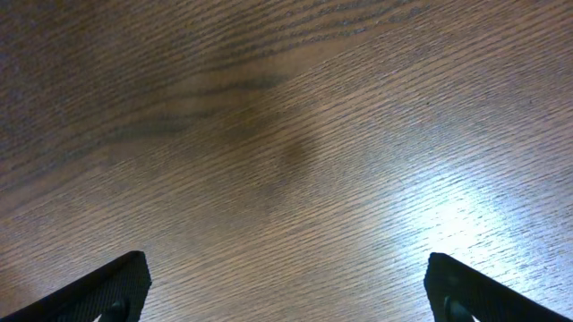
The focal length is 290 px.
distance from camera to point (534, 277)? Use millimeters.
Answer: About 157 millimeters.
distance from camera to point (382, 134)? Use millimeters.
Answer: About 146 millimeters.
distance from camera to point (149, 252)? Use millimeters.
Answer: About 163 millimeters.
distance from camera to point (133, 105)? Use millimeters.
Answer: About 148 millimeters.
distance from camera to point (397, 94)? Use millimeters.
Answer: About 142 millimeters.
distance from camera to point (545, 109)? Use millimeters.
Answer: About 141 millimeters.
